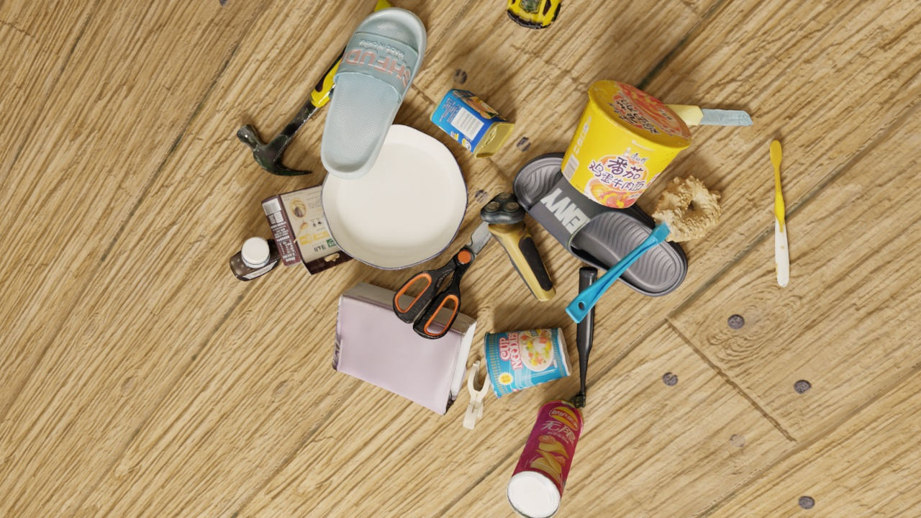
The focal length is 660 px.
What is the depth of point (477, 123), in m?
0.864
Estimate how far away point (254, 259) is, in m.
0.973
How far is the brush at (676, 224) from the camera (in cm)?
83.6
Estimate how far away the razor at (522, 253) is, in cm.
92.3
